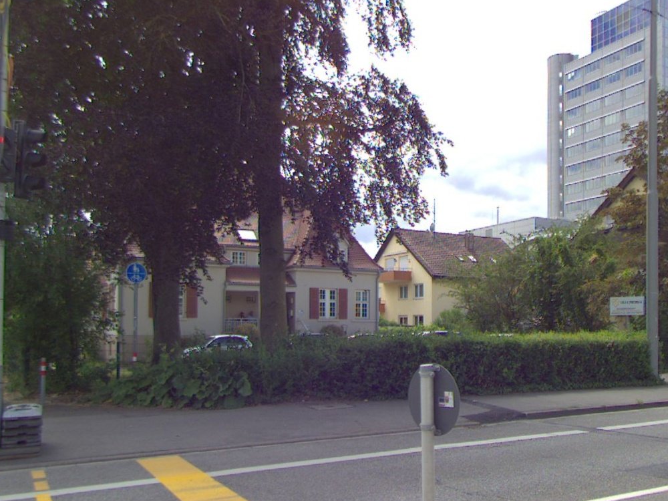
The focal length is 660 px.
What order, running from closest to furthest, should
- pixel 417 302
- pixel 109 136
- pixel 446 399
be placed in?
pixel 446 399 < pixel 109 136 < pixel 417 302

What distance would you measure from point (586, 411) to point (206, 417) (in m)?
6.42

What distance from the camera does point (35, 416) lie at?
26.9 feet

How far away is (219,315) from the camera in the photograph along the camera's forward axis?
36.6m

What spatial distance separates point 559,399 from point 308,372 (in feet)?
15.8

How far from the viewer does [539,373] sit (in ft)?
47.0

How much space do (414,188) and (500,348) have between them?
20.9ft

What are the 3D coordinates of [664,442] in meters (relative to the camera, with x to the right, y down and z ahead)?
(4.14, 2.29, 7.78)

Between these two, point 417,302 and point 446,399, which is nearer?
point 446,399

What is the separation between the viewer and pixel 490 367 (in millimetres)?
13969

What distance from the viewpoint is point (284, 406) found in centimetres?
1120

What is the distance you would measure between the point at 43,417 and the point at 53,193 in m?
5.11

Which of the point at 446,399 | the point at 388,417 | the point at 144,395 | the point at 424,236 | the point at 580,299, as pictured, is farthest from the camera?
the point at 424,236

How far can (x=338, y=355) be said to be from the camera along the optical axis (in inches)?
503

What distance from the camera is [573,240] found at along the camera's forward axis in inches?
1275

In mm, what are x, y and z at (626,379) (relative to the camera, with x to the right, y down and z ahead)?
(7032, 2970, 15172)

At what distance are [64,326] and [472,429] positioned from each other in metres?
10.6

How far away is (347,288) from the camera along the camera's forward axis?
40.2 metres

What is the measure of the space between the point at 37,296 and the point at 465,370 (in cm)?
946

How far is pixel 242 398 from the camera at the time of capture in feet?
39.8

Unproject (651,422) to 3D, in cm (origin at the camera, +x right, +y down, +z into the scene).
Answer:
(481, 249, 946)

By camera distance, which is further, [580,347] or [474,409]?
[580,347]

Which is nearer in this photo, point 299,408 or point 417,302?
point 299,408
